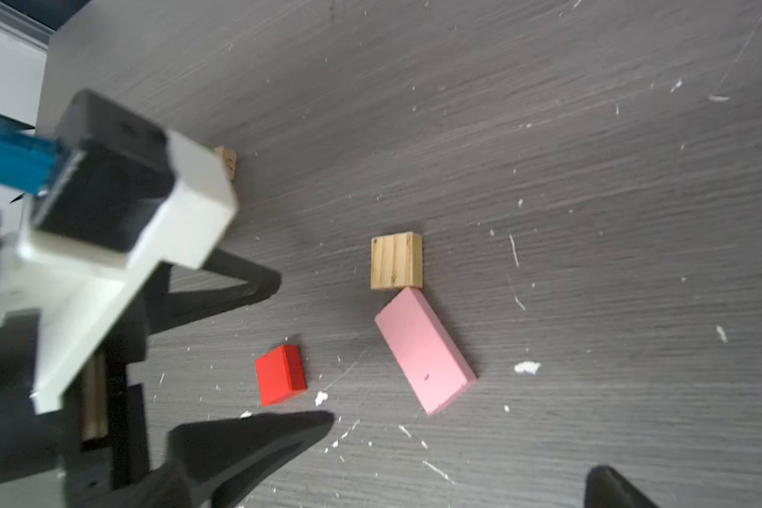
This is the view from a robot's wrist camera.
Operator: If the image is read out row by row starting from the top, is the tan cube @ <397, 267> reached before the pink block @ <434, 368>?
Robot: yes
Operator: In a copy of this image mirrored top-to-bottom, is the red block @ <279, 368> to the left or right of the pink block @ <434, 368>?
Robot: left
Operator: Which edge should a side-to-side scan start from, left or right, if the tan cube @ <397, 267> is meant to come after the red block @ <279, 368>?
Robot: left
